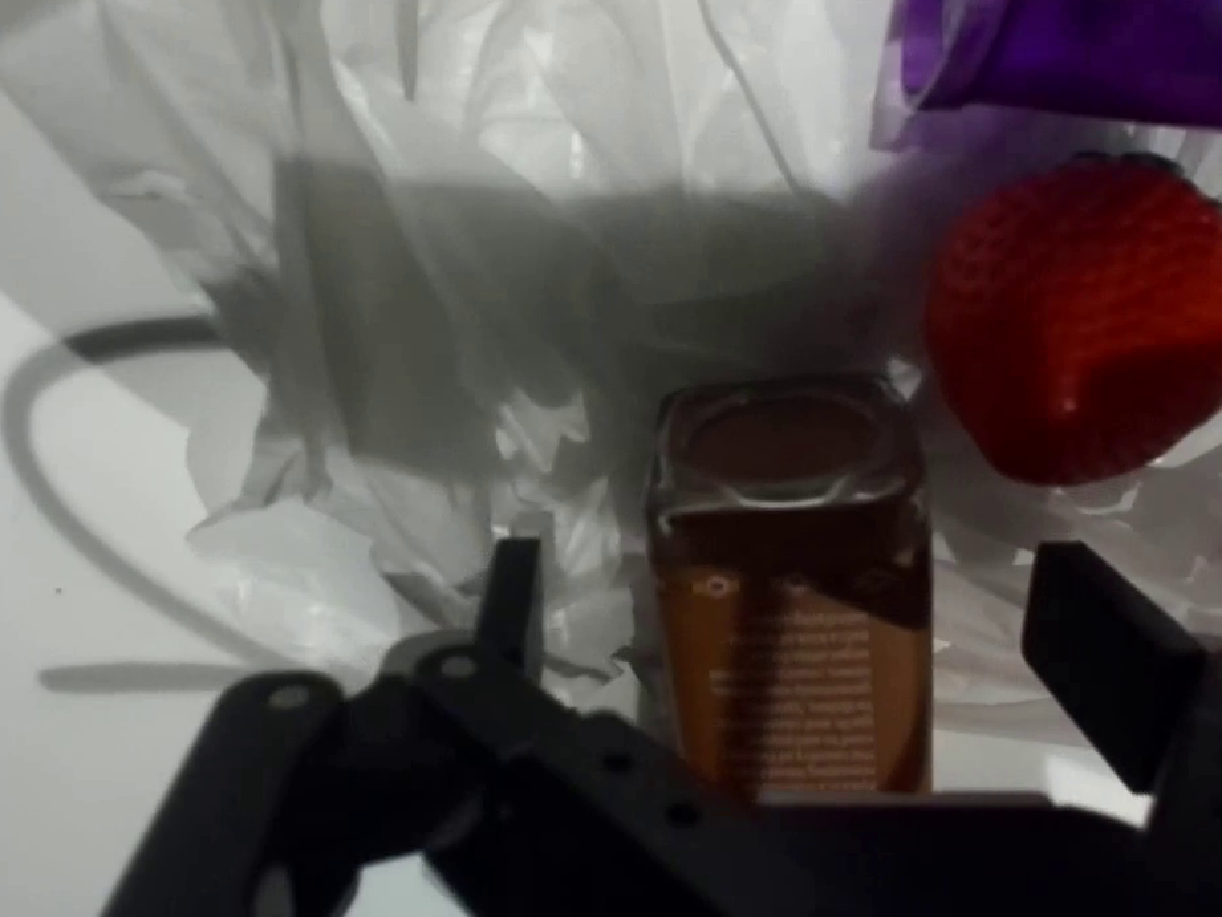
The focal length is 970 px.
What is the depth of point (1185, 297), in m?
0.127
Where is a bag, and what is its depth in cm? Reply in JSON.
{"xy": [495, 308], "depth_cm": 17.1}
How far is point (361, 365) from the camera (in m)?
0.181
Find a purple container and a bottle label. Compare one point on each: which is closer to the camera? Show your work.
Purple container: at (1188, 53), depth ≈ 10.8 cm
Bottle label: at (814, 705), depth ≈ 15.0 cm
Compare the depths: 10.8 < 15.0
Closer: purple container
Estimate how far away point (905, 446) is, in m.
0.145
